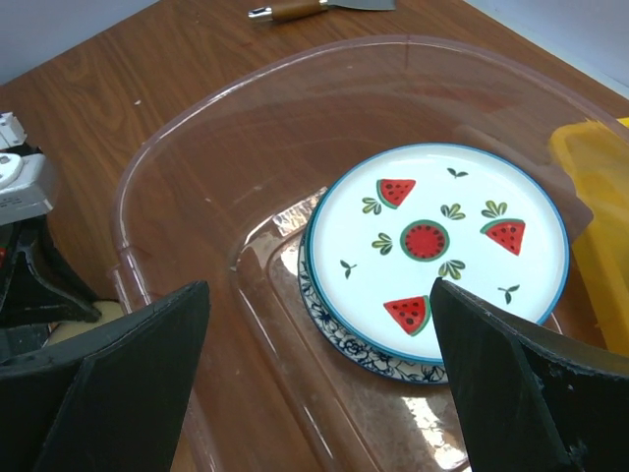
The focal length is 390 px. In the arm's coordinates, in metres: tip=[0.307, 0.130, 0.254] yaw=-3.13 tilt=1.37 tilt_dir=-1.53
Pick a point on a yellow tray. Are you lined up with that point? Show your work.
Yellow tray: pixel (593, 154)
Spot straight below the gripper: (357, 382)
Gap right in the image ≈ 0.182 m
Gap up in the image ≈ 0.129 m
Image right, in the arm's axes = (cos(yaw), sin(yaw)) = (cos(-3.13), sin(-3.13)) = (-1.000, -0.012)
Image up, in the arm's axes = (-sin(yaw), cos(yaw)) = (0.012, -1.000)
Move = gap right × image right + gap up × image up = 0.182 × (-1.000, -0.012) + 0.129 × (0.012, -1.000) = (-0.180, -0.131) m
New position = tip + move = (0.307, 0.130) + (-0.180, -0.131) = (0.127, -0.001) m
Length of the move = √((-0.180)² + (-0.131)²) = 0.223 m
Lined up (within 0.02 m)? 0.223 ≥ 0.02, so no
